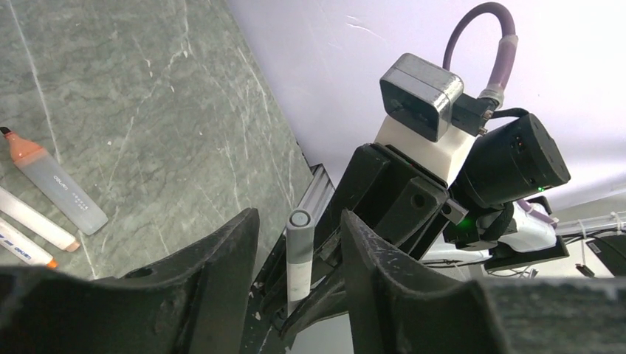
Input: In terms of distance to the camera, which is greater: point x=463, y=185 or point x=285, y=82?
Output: point x=285, y=82
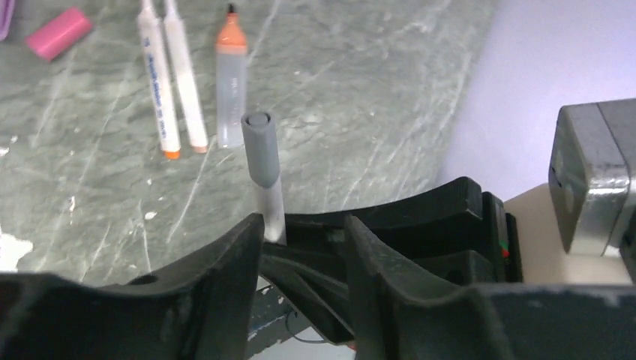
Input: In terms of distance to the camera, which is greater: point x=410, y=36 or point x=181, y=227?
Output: point x=410, y=36
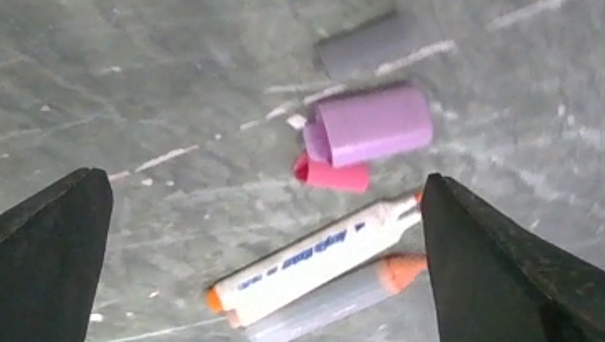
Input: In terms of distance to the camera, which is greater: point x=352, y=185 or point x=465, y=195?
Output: point x=352, y=185
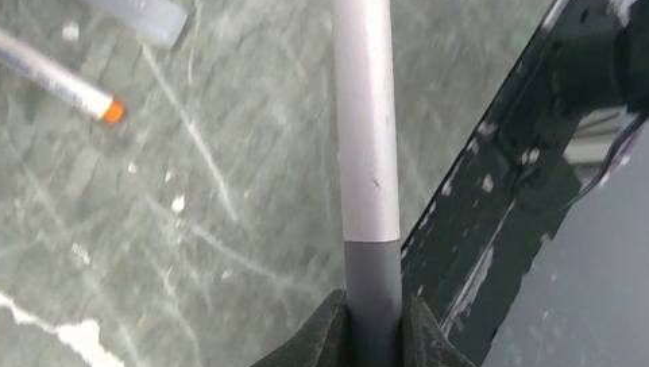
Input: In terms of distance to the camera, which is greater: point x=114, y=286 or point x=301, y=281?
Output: point x=301, y=281
